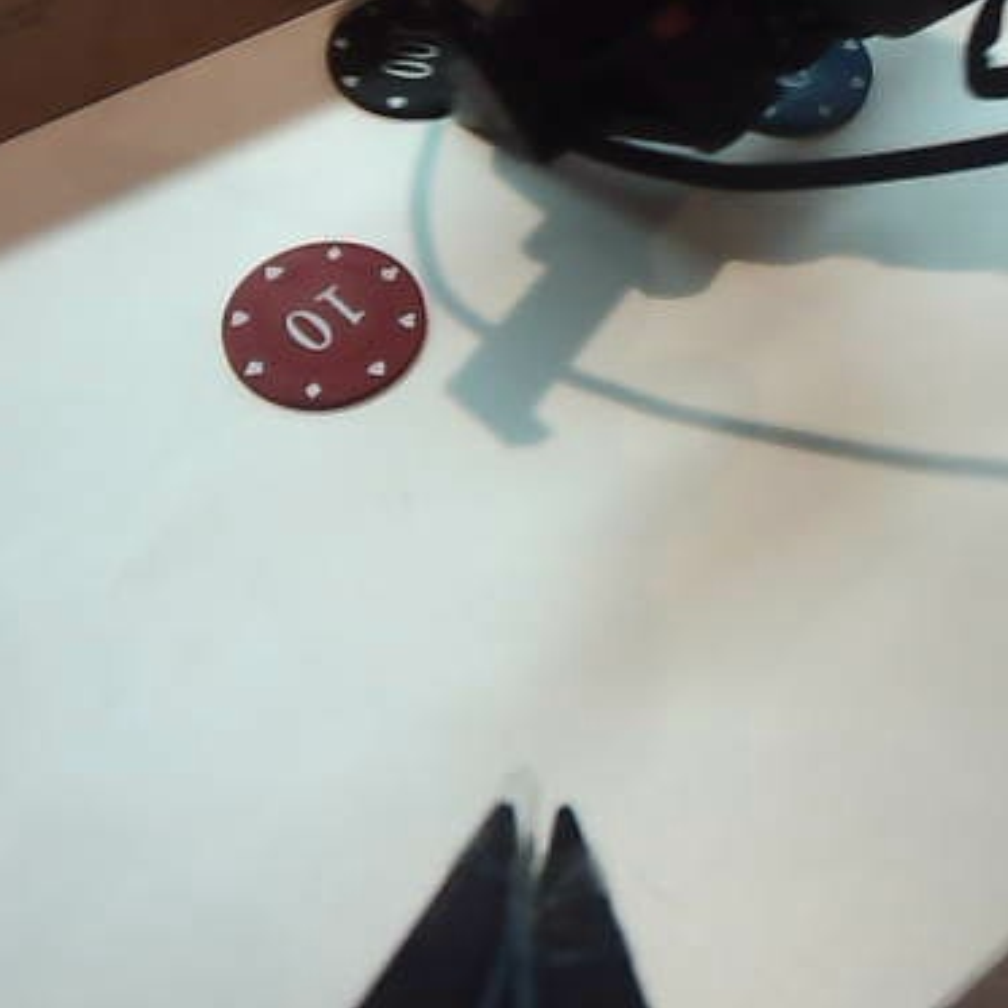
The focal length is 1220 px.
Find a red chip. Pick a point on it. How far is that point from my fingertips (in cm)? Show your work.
Where the fingertips would meet: at (527, 857), depth ~ 9.5 cm
Red chip: at (320, 322), depth ~ 23.8 cm
Ahead = object depth - fingertip depth = 23.8 - 9.5 = 14.3 cm
Right of the fingertips ~ -5.4 cm
Down from the fingertips ~ -4.6 cm
Total distance = sqrt(ahead**2 + right**2 + down**2) = sqrt(14.3**2 + (-5.4)**2 + (-4.6)**2) = 16.0 cm
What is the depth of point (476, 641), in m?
0.20
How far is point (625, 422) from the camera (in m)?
0.23
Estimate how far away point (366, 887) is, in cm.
18.4
